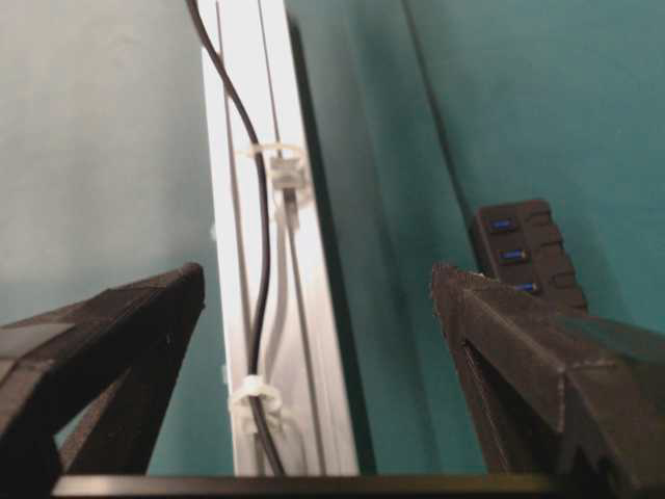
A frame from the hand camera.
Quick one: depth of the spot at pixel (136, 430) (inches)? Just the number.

4.9

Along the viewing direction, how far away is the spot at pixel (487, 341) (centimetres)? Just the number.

11.1

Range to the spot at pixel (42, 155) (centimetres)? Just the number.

39.0

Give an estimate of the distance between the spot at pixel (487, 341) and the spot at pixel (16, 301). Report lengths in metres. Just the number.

0.313

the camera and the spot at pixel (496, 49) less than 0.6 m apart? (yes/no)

yes

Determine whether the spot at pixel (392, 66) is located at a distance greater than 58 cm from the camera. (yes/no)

no

